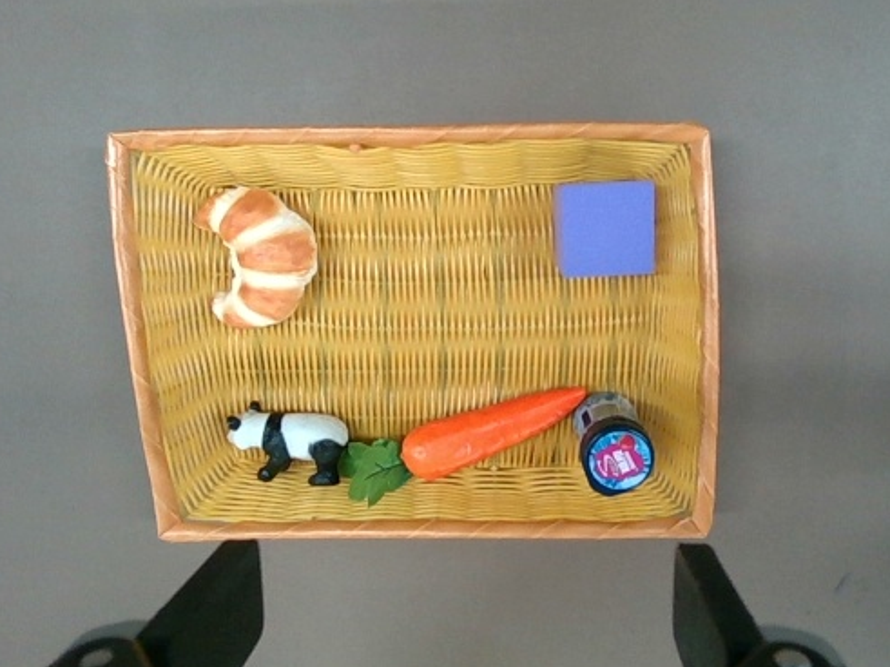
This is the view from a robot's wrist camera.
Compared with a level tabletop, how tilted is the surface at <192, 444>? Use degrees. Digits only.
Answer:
62
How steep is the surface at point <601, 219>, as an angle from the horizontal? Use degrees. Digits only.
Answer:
1
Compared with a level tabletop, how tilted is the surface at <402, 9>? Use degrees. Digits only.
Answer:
0
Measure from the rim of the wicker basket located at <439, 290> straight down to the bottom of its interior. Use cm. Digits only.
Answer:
6.6
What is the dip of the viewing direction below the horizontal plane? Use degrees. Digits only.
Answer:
79
